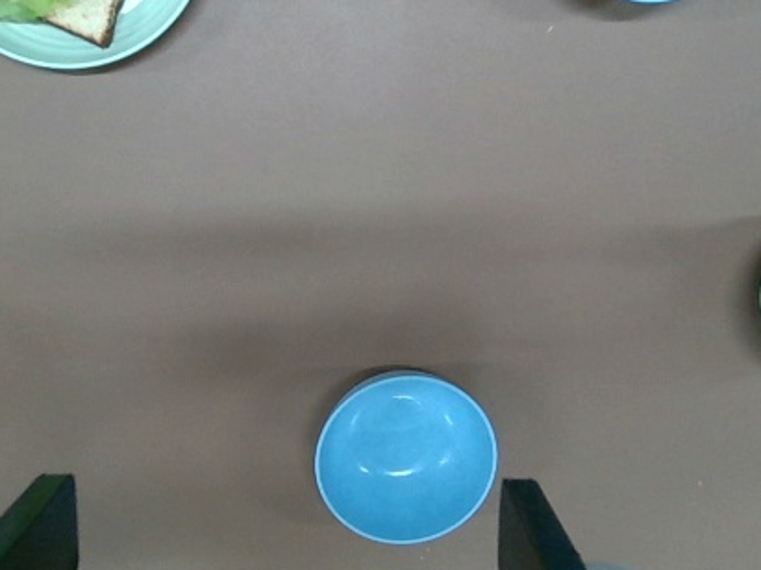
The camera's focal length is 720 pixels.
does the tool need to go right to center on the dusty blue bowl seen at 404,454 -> yes
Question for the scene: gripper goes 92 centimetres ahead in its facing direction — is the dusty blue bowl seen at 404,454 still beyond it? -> no
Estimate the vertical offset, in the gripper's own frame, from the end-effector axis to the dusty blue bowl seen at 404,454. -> 15.7 centimetres down
